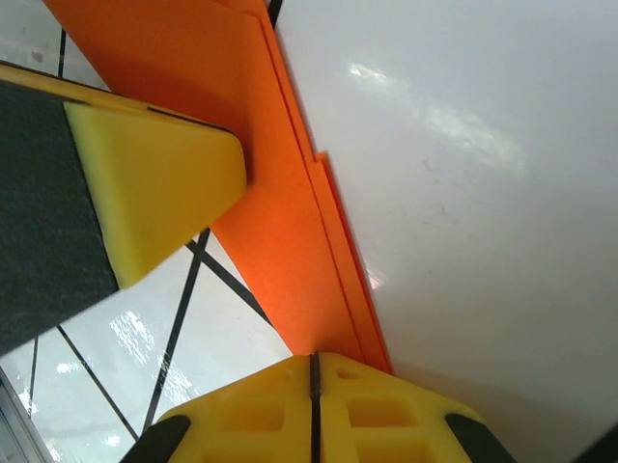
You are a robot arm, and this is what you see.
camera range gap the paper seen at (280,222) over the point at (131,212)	2.4 centimetres
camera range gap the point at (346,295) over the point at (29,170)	2.6 centimetres
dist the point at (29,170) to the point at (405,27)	7.1 centimetres
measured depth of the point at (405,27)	7.1 centimetres
